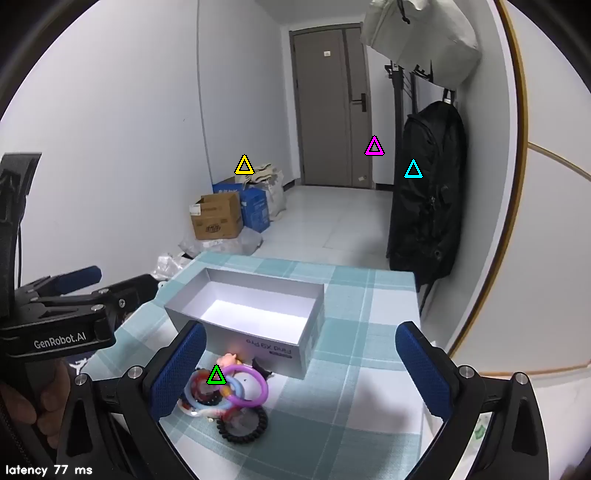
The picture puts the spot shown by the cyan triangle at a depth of 15.8 in.
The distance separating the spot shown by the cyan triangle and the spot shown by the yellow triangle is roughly 60.8 in.
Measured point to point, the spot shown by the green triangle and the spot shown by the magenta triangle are 97.3 in apart.
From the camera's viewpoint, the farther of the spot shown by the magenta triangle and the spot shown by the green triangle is the spot shown by the magenta triangle.
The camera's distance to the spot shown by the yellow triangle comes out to 65.6 in.
